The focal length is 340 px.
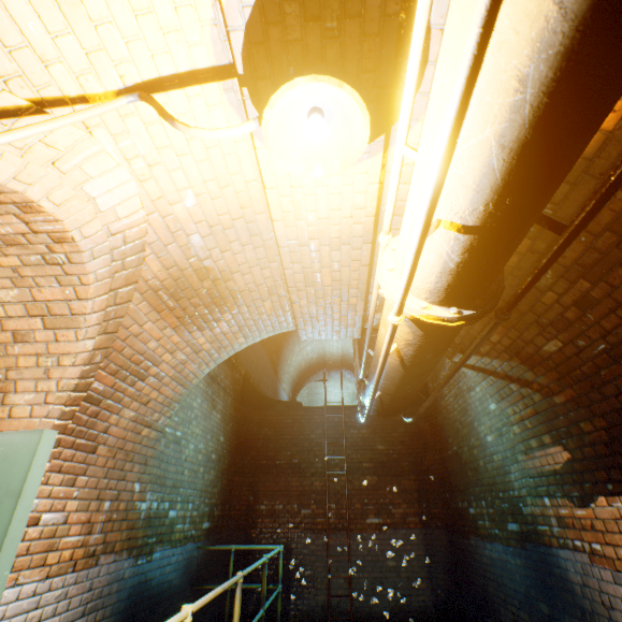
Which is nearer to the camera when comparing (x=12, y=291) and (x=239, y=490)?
(x=12, y=291)

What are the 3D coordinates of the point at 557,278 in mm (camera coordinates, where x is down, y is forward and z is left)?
(-227, 2417, -1753)

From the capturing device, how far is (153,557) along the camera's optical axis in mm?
4254

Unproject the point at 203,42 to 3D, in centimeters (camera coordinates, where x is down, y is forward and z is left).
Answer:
(-135, 178, 54)

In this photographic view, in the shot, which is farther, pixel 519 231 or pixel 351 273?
pixel 351 273

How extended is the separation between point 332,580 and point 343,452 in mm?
2452

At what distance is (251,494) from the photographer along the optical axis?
25.1ft

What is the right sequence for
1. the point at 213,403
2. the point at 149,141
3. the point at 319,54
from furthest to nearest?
the point at 213,403 > the point at 149,141 > the point at 319,54

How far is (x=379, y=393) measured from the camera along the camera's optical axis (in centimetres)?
298

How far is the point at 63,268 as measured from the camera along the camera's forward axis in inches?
89.1

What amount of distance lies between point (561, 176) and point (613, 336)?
192 centimetres

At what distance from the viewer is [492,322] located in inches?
65.8

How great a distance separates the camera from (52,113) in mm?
1751

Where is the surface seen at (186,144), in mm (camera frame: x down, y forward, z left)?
(-1030, 2176, 771)

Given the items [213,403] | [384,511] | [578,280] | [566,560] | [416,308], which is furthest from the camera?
[384,511]

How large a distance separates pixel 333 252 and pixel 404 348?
4.22 feet

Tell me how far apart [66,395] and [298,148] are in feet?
7.78

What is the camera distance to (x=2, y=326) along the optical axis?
249 centimetres

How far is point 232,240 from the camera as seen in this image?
2950mm

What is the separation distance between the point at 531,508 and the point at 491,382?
1.55 meters

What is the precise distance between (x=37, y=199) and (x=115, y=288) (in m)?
0.83

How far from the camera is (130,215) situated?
2.28 meters

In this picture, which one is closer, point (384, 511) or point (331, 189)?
point (331, 189)
